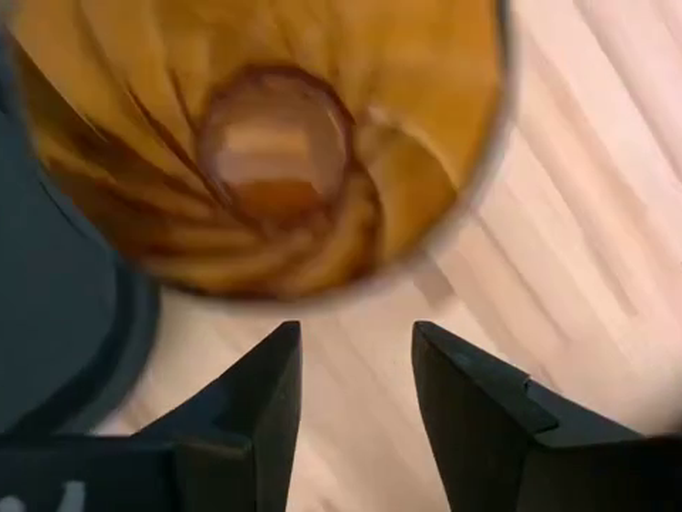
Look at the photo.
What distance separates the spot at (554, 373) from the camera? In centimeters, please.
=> 21.3
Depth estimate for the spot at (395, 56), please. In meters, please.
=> 0.197
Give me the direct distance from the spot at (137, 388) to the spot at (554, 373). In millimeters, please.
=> 186
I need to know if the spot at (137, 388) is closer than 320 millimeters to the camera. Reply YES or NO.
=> YES
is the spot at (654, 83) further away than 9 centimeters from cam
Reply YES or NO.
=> YES
